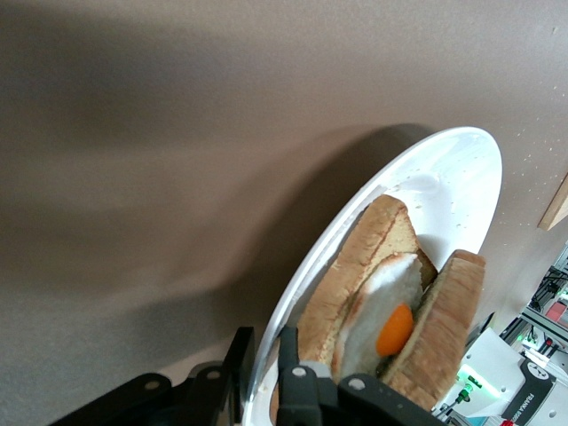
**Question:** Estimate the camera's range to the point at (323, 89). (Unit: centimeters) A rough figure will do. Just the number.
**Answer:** 15

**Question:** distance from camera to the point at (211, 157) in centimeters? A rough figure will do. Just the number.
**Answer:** 13

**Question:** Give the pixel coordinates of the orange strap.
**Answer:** Not visible.

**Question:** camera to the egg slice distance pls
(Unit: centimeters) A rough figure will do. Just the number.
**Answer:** 19

